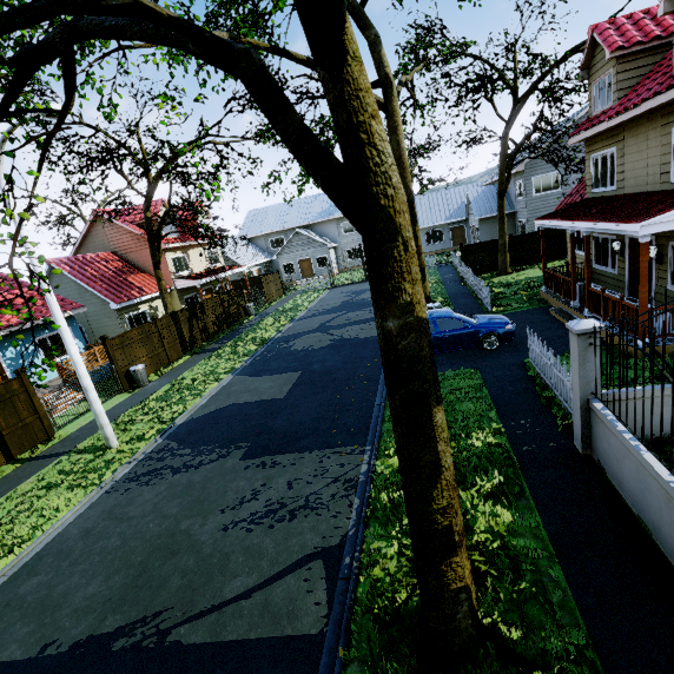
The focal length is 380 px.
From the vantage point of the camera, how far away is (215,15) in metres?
15.9

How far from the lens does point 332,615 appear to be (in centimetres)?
516

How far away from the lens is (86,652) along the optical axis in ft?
17.7

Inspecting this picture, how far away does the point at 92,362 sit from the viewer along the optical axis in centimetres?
2035

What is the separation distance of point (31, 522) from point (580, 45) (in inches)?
1097

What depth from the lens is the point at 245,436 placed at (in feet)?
35.0

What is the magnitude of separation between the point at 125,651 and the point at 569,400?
889cm

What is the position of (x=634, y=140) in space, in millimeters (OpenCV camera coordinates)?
(9304, -6136, 11738)

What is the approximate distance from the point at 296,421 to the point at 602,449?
731cm

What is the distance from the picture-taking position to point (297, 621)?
203 inches

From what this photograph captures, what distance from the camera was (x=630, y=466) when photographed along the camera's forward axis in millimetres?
5413

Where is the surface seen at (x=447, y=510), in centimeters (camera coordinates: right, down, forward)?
(111, 176, 379)

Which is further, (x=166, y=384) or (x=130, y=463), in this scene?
(x=166, y=384)

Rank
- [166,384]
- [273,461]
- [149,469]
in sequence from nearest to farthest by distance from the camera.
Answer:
[273,461] < [149,469] < [166,384]

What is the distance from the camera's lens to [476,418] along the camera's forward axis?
8739 mm

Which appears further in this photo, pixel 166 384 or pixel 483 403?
pixel 166 384

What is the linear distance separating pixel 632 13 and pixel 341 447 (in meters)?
16.7

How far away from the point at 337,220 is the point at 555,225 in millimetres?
31713

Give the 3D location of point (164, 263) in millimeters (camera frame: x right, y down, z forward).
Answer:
(-12277, -5244, 26979)

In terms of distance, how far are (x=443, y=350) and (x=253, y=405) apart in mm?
6688

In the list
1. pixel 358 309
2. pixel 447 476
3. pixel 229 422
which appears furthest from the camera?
pixel 358 309

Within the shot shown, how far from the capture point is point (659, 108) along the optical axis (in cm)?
1041

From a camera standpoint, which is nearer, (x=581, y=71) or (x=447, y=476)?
(x=447, y=476)
